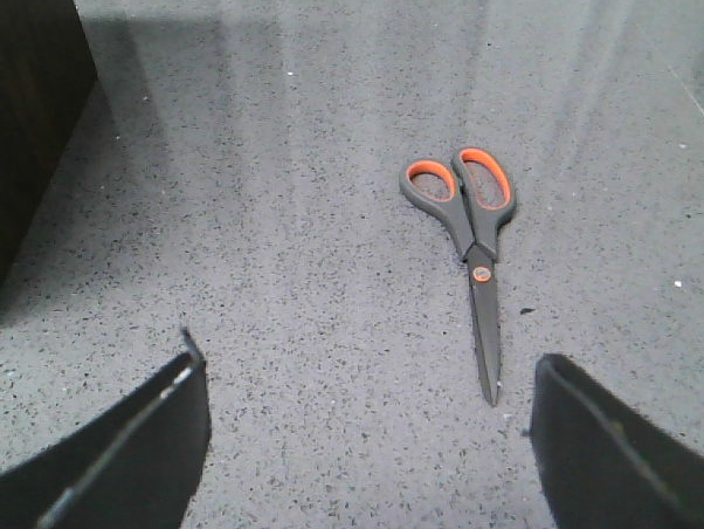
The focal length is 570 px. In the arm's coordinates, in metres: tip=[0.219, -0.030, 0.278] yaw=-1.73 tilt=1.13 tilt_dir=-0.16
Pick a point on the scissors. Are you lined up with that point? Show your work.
Scissors: pixel (471, 219)
Spot straight below the gripper: below the image
Gap right in the image ≈ 0.064 m
Gap up in the image ≈ 0.211 m
Image right, in the arm's axes = (cos(yaw), sin(yaw)) = (cos(-1.73), sin(-1.73)) = (-0.159, -0.987)
Image up, in the arm's axes = (-sin(yaw), cos(yaw)) = (0.987, -0.159)
Move = gap right · image right + gap up · image up = 0.064 · (-0.159, -0.987) + 0.211 · (0.987, -0.159) = (0.198, -0.097) m
Goal = tip + move = (0.219, -0.030) + (0.198, -0.097) = (0.417, -0.127) m
Distance to move = √(0.198² + (-0.097)²) = 0.220 m
Lined up (within 0.02 m)? 0.220 ≥ 0.02, so no
